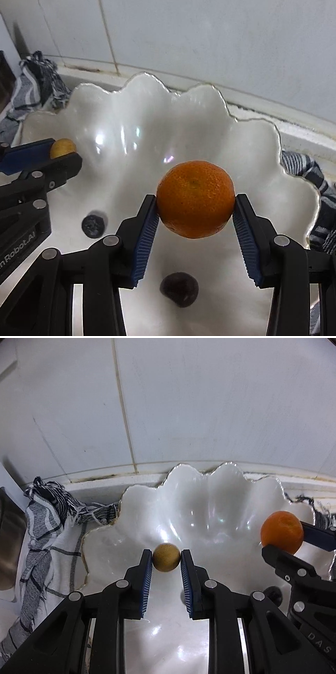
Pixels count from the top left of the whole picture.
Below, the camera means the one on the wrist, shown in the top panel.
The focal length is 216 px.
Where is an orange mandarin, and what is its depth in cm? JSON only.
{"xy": [195, 198], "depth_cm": 10.4}
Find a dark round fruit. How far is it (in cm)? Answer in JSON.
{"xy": [179, 289], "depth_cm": 13.2}
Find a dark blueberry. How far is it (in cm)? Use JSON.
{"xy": [93, 225], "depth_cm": 16.6}
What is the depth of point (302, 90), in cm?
17.2
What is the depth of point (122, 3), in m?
0.161
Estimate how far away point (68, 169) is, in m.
0.136
